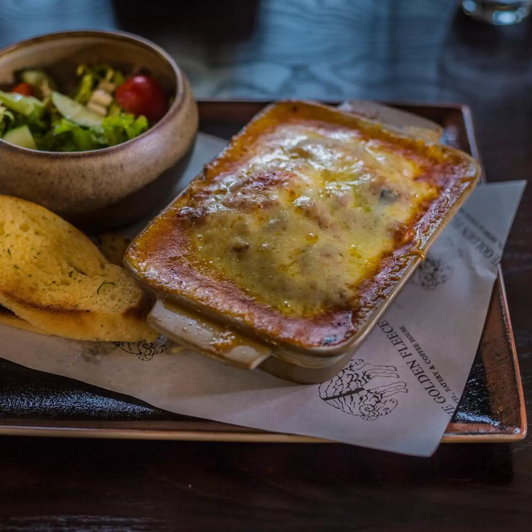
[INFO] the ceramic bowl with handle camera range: 470 mm
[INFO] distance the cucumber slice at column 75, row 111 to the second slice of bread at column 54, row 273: 101 mm
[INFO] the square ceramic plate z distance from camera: 433 mm
